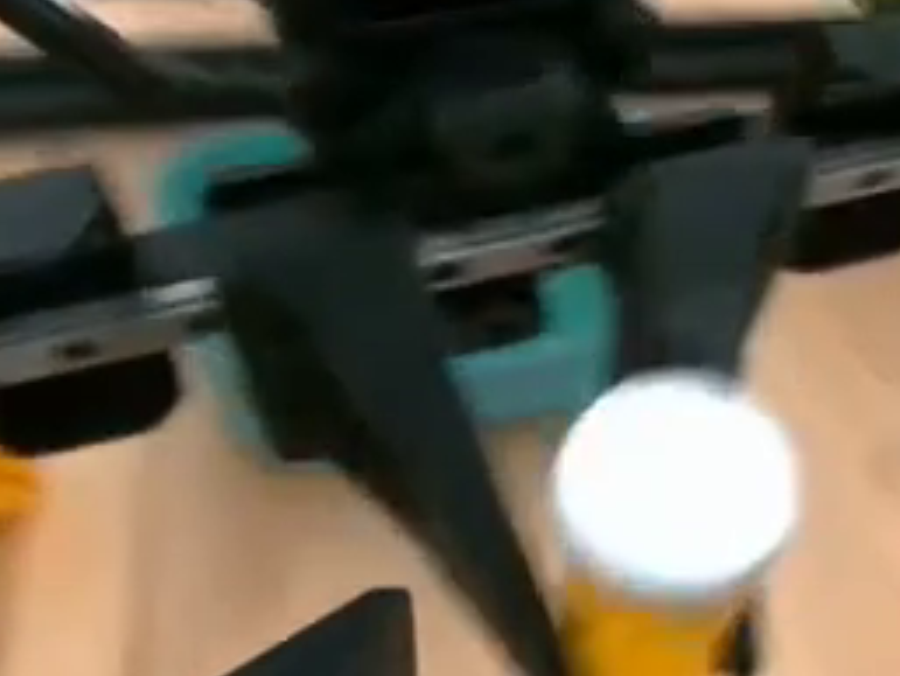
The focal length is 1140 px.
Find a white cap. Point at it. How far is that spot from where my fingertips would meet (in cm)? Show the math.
Where the fingertips would meet: pixel (711, 630), depth ≈ 10.9 cm
White cap: pixel (677, 464), depth ≈ 12.6 cm
Forward = object depth - fingertip depth = 12.6 - 10.9 = 1.7 cm
Right of the fingertips ≈ -0.2 cm
Down from the fingertips ≈ -1.5 cm
Straight-line distance = √(forward² + right² + down²) = √(1.7² + (-0.2)² + (-1.5)²) = 2.3 cm
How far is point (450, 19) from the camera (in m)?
0.180
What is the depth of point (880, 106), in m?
0.196
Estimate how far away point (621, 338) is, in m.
0.194
